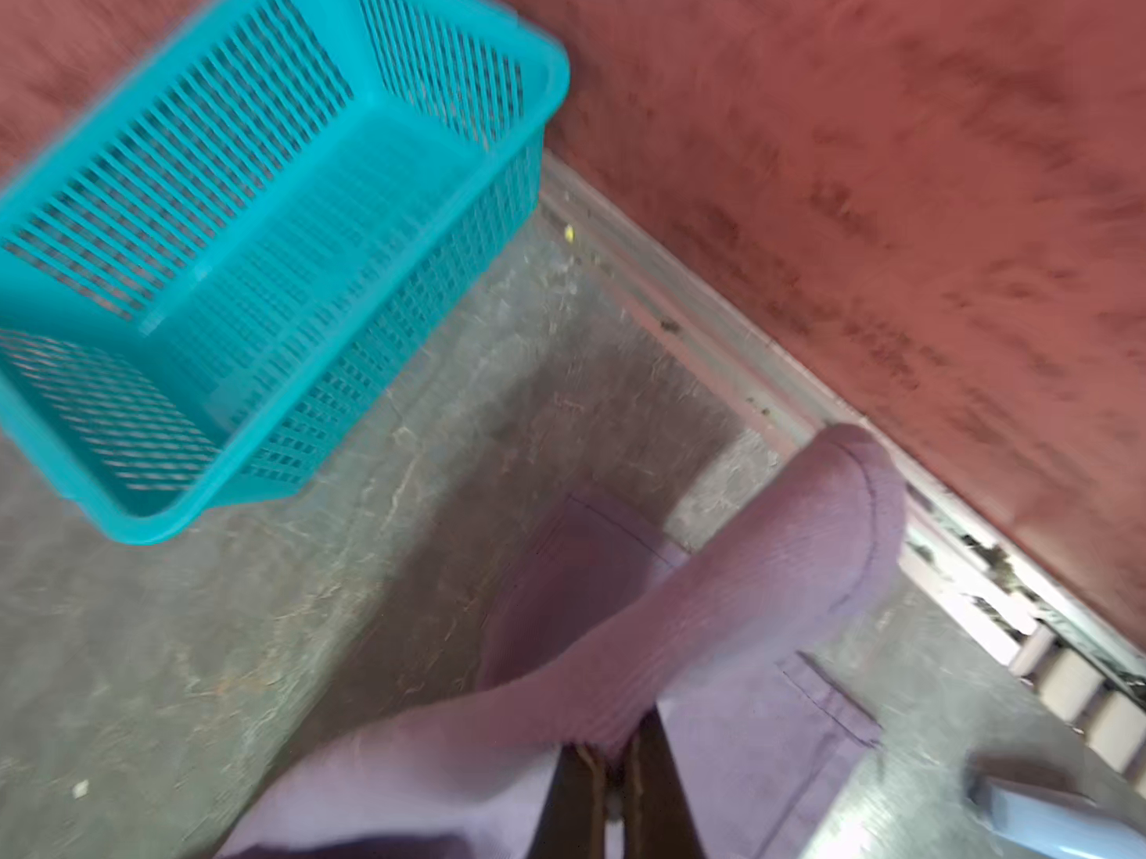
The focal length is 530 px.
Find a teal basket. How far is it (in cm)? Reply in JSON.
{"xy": [229, 250], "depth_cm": 43.0}
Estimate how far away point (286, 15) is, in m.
0.393
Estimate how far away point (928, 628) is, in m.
0.305
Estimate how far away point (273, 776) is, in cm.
31.2
